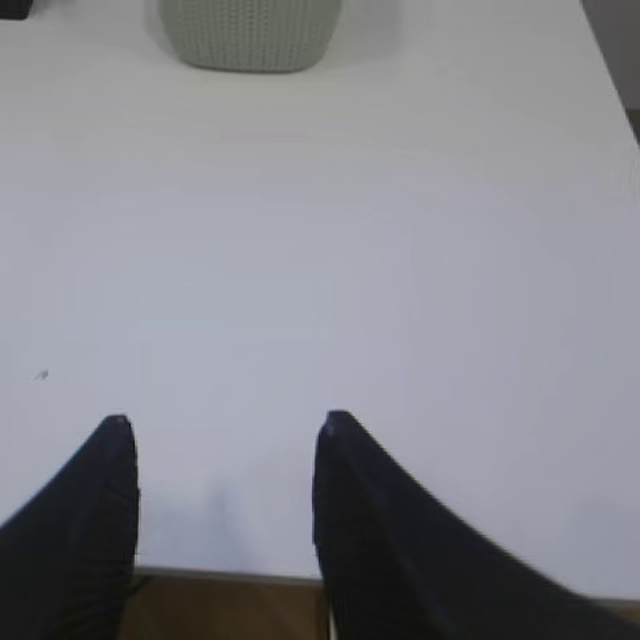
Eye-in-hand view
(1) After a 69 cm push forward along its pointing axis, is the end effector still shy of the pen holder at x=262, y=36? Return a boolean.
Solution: False
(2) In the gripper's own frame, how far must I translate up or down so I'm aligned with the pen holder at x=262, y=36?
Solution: You'd move 4.6 cm up.
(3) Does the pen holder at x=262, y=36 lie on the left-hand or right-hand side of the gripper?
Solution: That's right.
